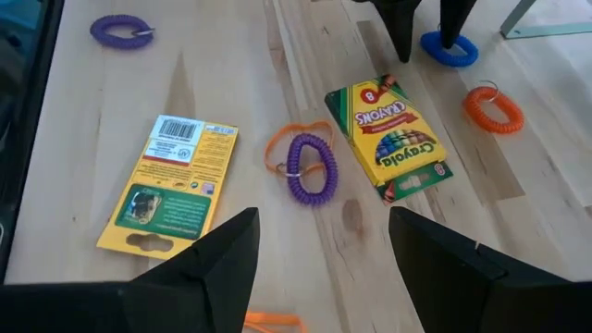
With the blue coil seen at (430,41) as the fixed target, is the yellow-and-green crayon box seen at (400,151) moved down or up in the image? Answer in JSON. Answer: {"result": "up"}
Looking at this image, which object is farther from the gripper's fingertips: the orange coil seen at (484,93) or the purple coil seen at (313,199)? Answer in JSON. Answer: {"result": "orange coil"}
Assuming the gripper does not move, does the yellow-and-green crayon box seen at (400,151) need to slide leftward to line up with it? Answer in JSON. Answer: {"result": true}
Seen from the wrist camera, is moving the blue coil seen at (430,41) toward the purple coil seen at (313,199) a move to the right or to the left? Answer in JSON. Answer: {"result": "left"}
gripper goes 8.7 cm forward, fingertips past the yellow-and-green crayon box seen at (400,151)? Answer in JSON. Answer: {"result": false}
